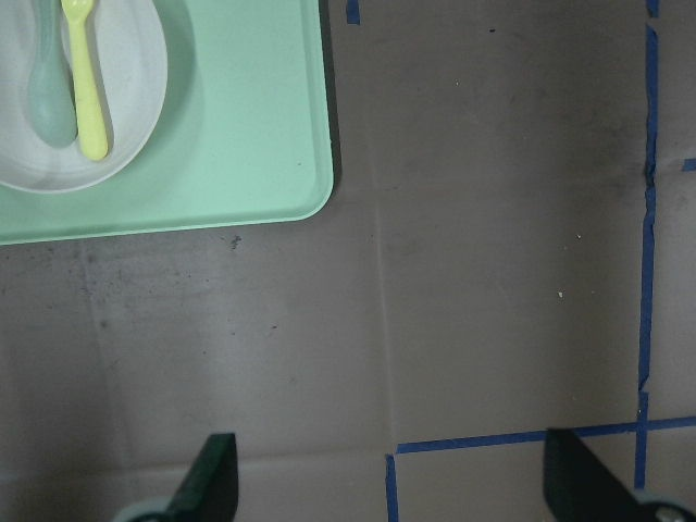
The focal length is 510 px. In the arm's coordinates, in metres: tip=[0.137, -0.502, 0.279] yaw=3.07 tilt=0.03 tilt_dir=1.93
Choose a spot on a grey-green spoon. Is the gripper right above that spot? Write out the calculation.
Grey-green spoon: pixel (51, 109)
Spot straight below the gripper: (362, 285)
Error right in the picture ≈ -0.245 m
Error up in the picture ≈ 0.152 m
Picture right, in the arm's axes = (cos(yaw), sin(yaw)) = (cos(3.07), sin(3.07)) = (-0.997, 0.072)
Picture up, in the arm's axes = (-sin(yaw), cos(yaw)) = (-0.072, -0.997)
Move = error right × picture right + error up × picture up = -0.245 × (-0.997, 0.072) + 0.152 × (-0.072, -0.997) = (0.233, -0.169) m
Goal = tip + move = (0.137, -0.502) + (0.233, -0.169) = (0.370, -0.671) m
Length of the move = √(0.233² + (-0.169)²) = 0.288 m
Lined up (within 0.02 m)? 0.288 ≥ 0.02, so no
